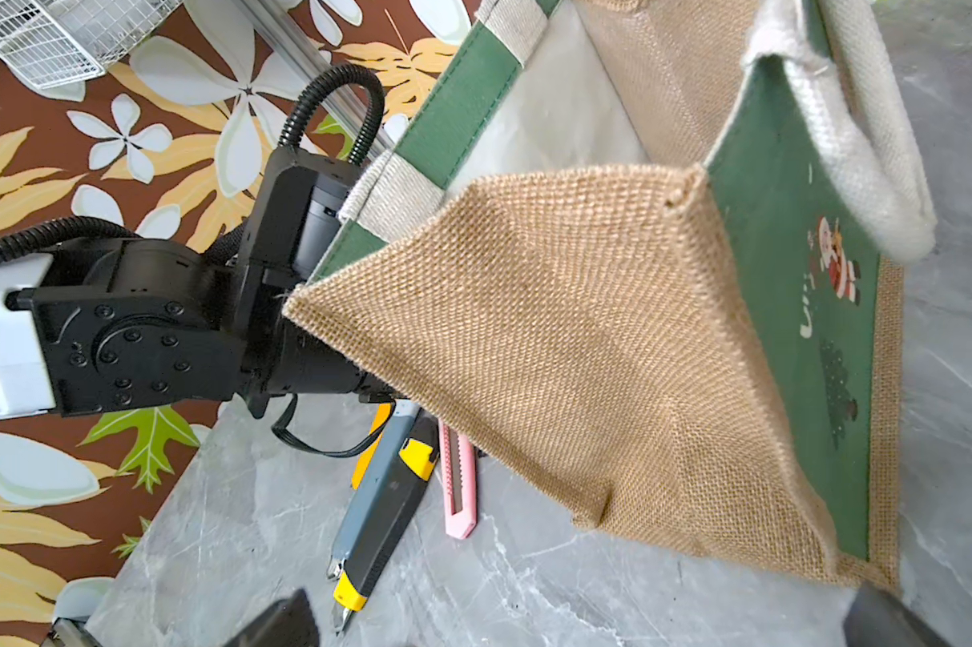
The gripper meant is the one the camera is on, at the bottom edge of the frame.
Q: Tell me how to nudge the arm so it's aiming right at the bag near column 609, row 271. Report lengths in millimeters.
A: right by 12 mm, up by 28 mm
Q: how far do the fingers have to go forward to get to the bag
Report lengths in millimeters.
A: 90 mm
